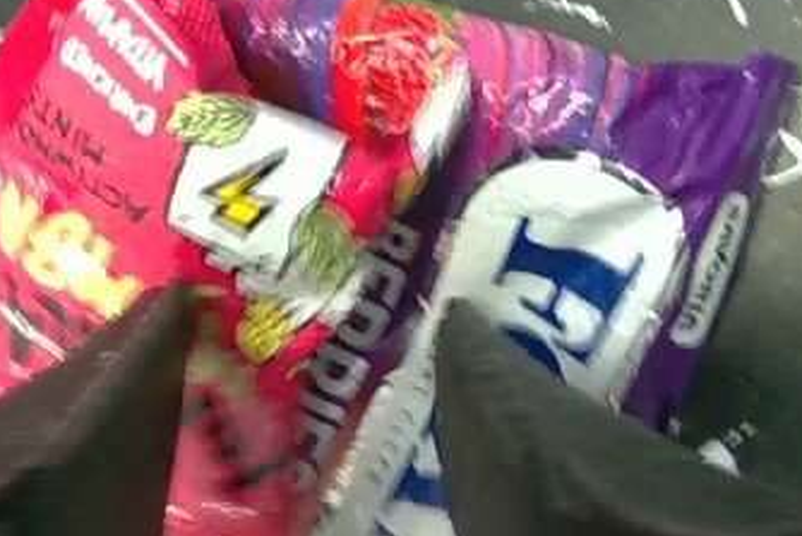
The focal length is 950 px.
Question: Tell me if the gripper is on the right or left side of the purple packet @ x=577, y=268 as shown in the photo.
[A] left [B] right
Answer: [A] left

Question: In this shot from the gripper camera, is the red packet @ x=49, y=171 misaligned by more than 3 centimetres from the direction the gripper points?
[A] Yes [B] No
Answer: [A] Yes

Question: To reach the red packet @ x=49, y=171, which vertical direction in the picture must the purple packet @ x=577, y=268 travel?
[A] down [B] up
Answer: [B] up

